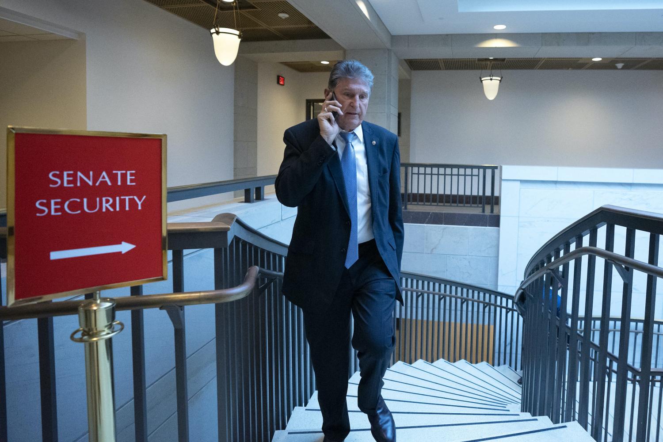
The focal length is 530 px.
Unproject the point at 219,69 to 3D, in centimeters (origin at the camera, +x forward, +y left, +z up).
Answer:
(987, 207, 280)

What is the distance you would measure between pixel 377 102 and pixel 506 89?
5.13m

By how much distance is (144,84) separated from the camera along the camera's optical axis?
752 cm

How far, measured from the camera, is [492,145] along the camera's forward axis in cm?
1374

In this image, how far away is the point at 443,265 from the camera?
32.9 feet

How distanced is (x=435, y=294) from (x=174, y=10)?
5714mm

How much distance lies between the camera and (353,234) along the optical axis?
6.82 ft

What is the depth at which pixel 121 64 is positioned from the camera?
22.9 ft

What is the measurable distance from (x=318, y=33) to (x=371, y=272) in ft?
28.5

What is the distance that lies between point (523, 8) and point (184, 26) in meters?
5.39

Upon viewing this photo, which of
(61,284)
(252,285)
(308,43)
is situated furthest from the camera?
(308,43)

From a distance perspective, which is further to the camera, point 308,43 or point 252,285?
point 308,43

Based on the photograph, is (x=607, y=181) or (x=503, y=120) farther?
(x=503, y=120)

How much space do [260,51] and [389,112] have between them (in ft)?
9.14

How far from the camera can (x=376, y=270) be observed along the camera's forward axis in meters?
2.14

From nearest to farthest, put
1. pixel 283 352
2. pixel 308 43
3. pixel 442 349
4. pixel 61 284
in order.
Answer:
pixel 61 284 < pixel 283 352 < pixel 442 349 < pixel 308 43

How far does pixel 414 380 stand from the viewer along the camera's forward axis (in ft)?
14.2

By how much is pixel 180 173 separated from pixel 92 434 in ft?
25.5

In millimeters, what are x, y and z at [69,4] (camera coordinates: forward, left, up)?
(6008, 2955, 2437)

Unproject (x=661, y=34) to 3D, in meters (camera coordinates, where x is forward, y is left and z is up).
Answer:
(9.20, -5.68, 3.22)

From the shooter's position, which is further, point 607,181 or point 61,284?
point 607,181

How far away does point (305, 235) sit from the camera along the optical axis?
2.11 metres

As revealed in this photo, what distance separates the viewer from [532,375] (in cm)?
348
